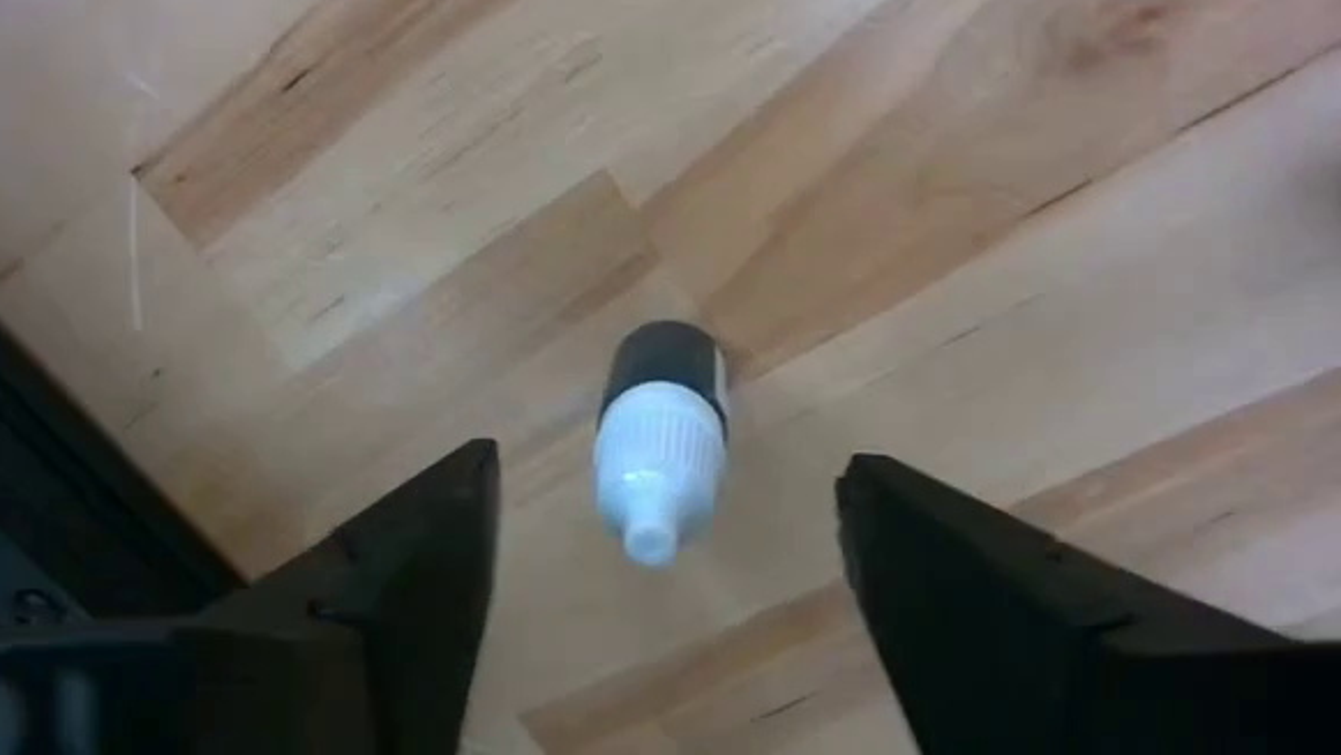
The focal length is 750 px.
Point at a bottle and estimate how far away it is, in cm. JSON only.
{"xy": [665, 412], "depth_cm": 9.7}
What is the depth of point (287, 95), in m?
0.12
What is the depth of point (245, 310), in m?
0.14
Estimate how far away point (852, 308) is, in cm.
12.1
